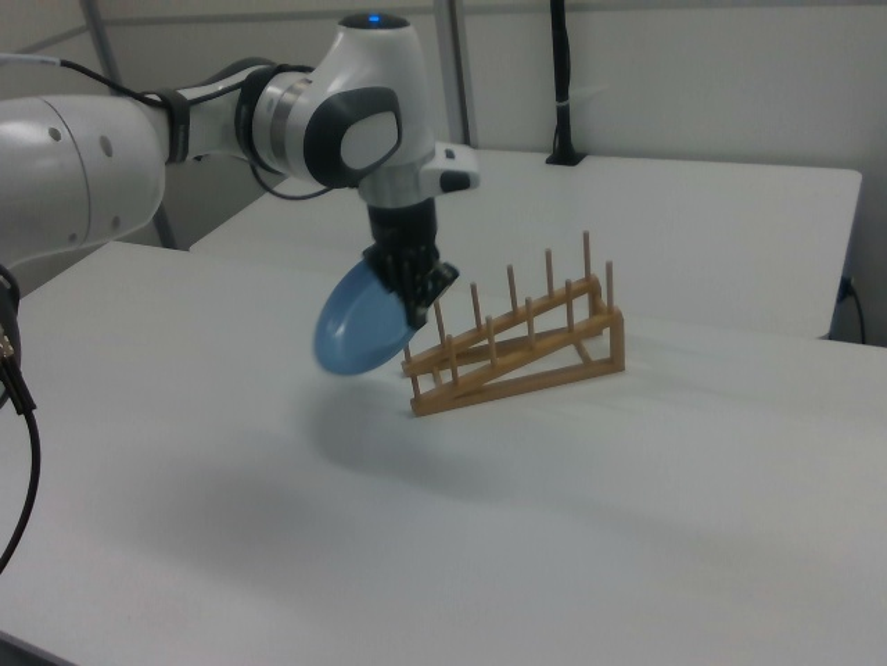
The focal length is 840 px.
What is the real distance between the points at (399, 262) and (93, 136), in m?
0.424
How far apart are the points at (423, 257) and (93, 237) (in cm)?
39.0
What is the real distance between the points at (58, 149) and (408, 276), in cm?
44.6
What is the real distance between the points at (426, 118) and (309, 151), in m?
0.150
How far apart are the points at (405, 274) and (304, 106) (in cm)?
25.7
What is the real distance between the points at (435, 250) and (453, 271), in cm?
3.0
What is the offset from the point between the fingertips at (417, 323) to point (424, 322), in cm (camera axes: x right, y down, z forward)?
0.9, -0.1, -1.6
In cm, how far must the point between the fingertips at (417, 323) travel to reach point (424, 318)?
2.2
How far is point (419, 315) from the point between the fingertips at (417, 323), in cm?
2.4
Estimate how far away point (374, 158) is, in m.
0.782
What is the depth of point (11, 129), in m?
0.551
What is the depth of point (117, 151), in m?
0.590
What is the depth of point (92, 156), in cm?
57.6
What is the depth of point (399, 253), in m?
0.945
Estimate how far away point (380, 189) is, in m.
0.859
